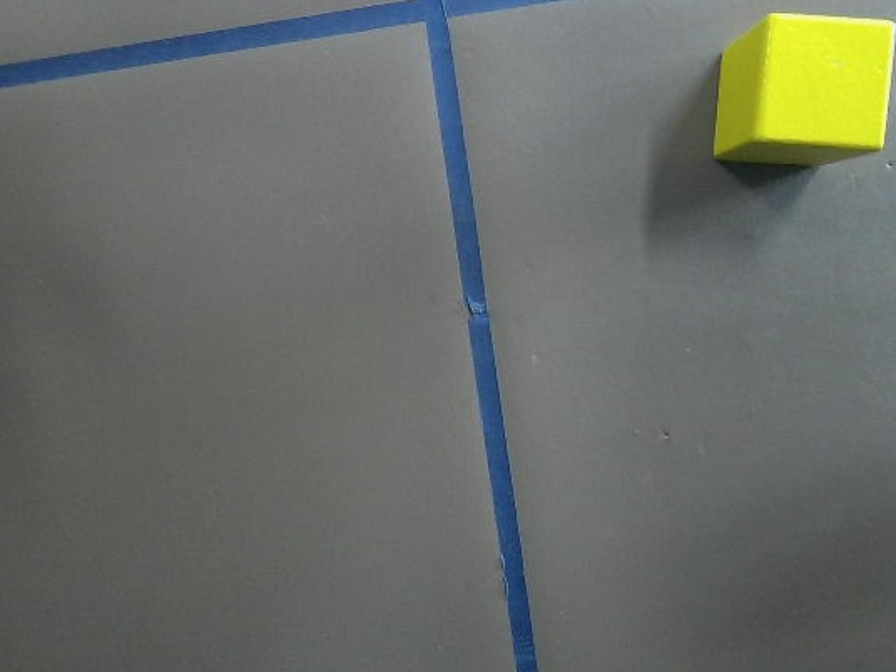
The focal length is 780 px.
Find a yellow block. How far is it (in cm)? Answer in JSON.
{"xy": [803, 87], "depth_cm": 29.0}
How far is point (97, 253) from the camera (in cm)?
34.9
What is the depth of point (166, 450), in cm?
35.6
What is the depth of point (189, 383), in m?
0.353
